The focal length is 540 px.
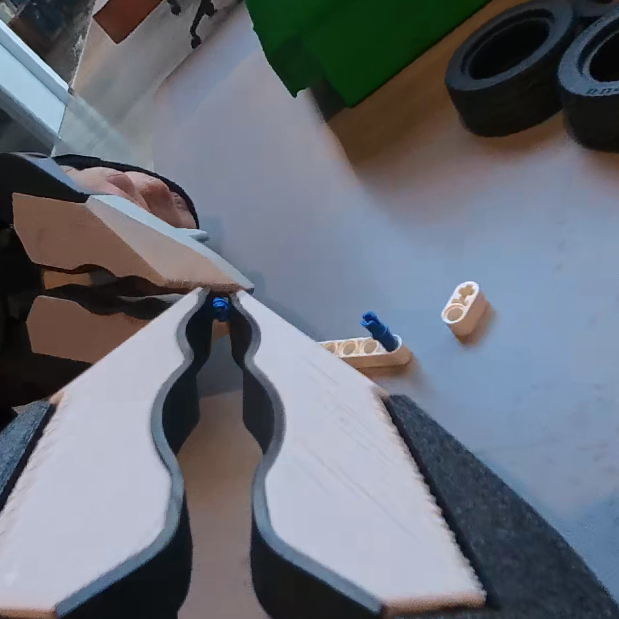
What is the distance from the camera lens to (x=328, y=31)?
0.261 metres

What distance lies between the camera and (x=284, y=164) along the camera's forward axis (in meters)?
0.303

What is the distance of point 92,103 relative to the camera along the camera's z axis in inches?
157.12

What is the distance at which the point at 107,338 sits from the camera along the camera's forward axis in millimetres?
181

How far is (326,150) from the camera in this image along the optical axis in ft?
0.940

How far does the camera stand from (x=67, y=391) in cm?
9.1

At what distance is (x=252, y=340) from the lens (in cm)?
11.7

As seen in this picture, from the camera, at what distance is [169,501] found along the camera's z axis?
0.237 feet

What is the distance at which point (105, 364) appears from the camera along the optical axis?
99mm
